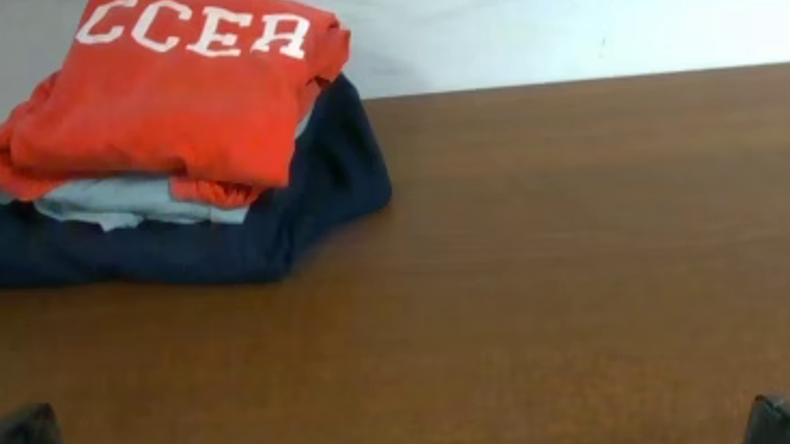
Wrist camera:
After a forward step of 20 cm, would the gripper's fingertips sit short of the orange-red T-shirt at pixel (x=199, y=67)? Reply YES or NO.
YES
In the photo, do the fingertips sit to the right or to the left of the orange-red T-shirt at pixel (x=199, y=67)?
Right
